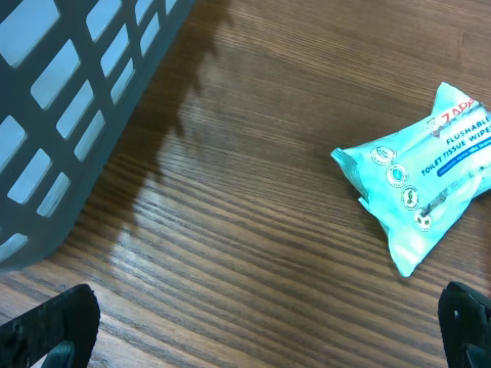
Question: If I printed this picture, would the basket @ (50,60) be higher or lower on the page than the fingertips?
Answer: The basket @ (50,60) is higher in the picture.

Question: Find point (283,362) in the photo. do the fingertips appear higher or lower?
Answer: The fingertips are higher in the photo.

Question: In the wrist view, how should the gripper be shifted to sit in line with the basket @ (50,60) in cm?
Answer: It needs 7.7 centimetres to the left and 6.0 centimetres up.

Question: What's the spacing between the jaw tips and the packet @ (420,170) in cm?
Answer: That's about 14.3 centimetres.

